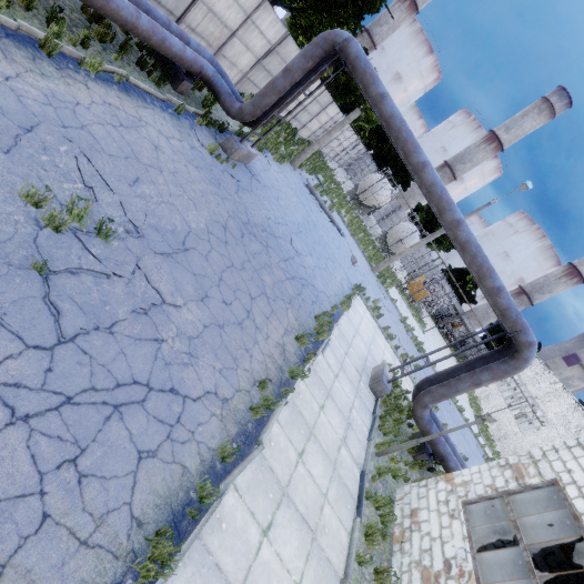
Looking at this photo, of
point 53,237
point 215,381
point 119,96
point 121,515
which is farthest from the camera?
point 119,96

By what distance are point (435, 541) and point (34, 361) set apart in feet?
29.6

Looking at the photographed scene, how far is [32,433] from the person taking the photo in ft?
11.4

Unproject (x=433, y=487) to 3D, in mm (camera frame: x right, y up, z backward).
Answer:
(3845, -5380, -9695)

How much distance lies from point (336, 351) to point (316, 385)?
9.25 feet

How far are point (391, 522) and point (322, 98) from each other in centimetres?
2729

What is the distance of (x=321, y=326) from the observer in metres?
11.4

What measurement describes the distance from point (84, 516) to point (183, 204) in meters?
6.83

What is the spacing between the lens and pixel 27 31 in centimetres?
691

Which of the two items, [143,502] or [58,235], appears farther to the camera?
[58,235]

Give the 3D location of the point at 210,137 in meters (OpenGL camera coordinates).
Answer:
(-2.91, 5.42, -12.65)

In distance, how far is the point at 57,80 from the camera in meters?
6.97

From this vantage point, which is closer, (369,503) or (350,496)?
(350,496)

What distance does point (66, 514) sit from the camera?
3357mm

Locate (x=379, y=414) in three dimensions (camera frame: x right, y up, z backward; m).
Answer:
(3.04, -4.36, -12.55)

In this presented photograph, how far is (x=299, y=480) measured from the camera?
682 cm

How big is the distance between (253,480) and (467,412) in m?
31.3

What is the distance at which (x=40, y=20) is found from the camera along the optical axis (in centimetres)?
756

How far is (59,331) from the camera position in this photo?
4311mm

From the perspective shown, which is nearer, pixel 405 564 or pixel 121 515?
pixel 121 515

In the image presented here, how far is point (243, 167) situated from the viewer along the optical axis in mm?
14079

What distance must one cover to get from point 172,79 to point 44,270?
33.4 ft

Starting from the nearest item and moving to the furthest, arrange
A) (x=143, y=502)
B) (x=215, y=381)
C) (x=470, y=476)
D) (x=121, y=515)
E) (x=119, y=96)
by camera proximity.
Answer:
(x=121, y=515), (x=143, y=502), (x=215, y=381), (x=119, y=96), (x=470, y=476)
